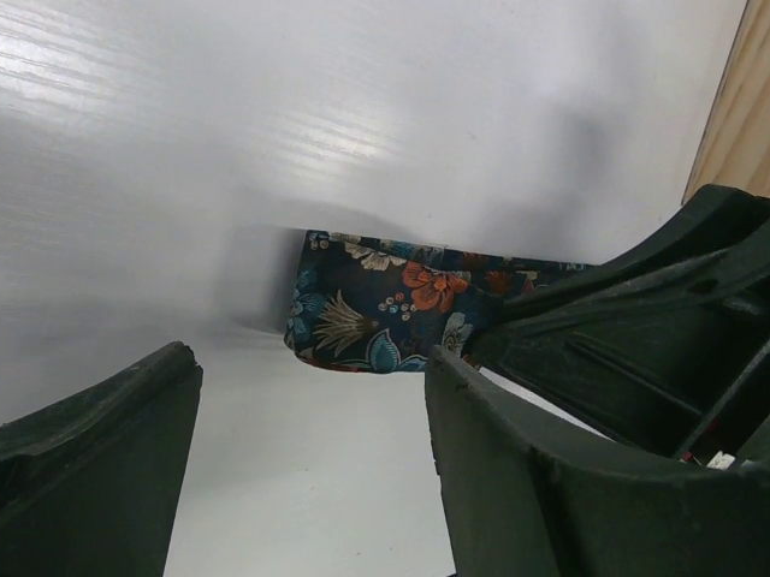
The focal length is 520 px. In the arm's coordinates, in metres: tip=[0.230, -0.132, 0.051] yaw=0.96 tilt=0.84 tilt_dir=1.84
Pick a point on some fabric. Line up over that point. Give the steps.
Fabric: pixel (395, 297)
Going straight down, the gripper lands at: (240, 312)
Error right in the image ≈ 0.045 m
Error up in the image ≈ 0.005 m
Image right, in the arm's axes = (cos(yaw), sin(yaw)) = (cos(0.96), sin(0.96)) = (0.574, 0.819)
Image up, in the arm's axes = (-sin(yaw), cos(yaw)) = (-0.819, 0.574)
Move = error right · image right + error up · image up = 0.045 · (0.574, 0.819) + 0.005 · (-0.819, 0.574) = (0.022, 0.040) m
Goal = tip + move = (0.230, -0.132) + (0.022, 0.040) = (0.252, -0.092) m
Length of the move = √(0.022² + 0.040²) = 0.046 m
Already lined up (within 0.02 m)? 0.046 ≥ 0.02, so no
